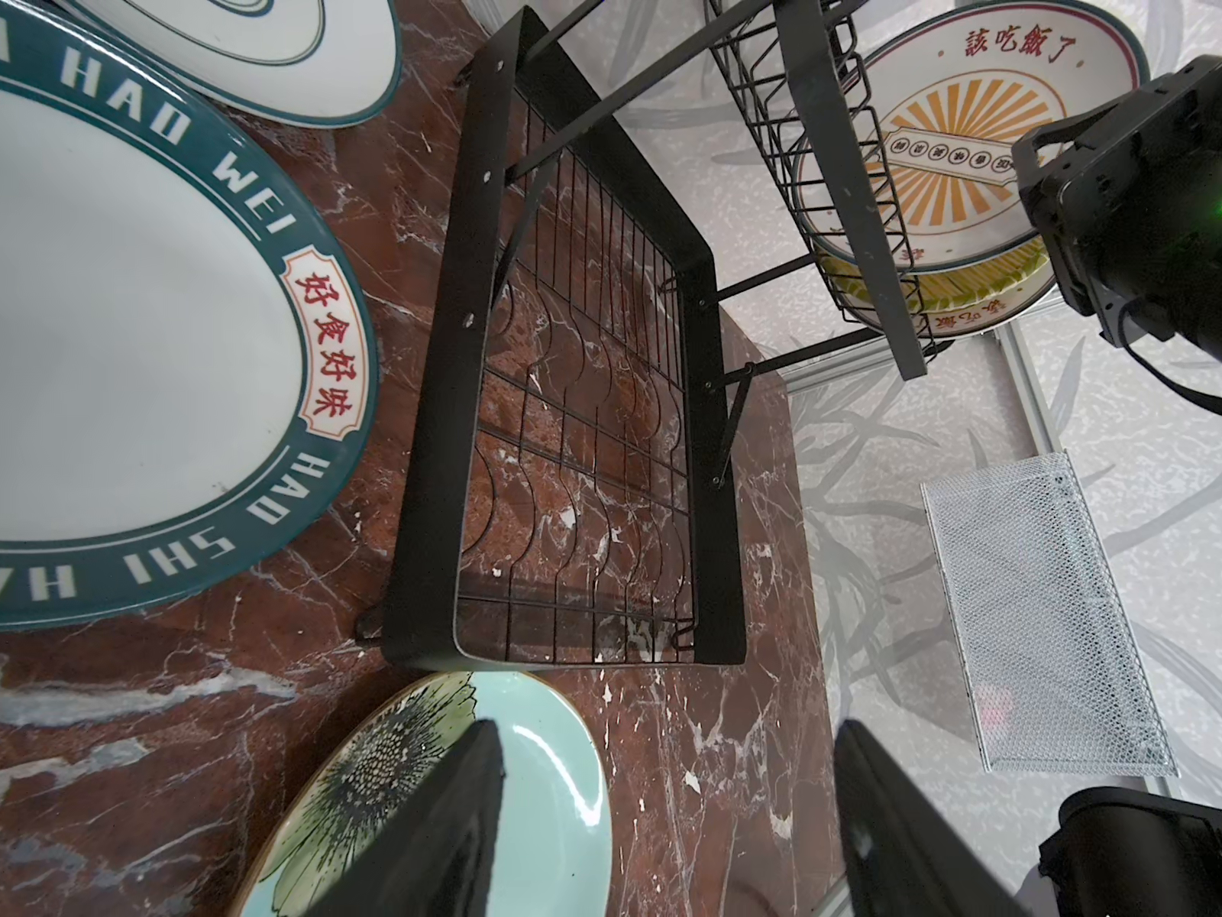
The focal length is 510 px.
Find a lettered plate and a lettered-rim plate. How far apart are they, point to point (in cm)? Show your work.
Lettered plate: pixel (160, 351), depth ≈ 19.8 cm
Lettered-rim plate: pixel (94, 584), depth ≈ 16.1 cm
Gap across the image ≈ 7.7 cm
Depth gap = 19.8 - 16.1 = 3.7 cm
Total distance = √(gap across the image² + depth gap²) = √(7.7² + 3.7²) = 8.5 cm
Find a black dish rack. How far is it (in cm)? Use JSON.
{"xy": [567, 533], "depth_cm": 37.8}
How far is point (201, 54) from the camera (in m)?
0.230
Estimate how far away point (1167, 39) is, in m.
0.500
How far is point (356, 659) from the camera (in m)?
0.239
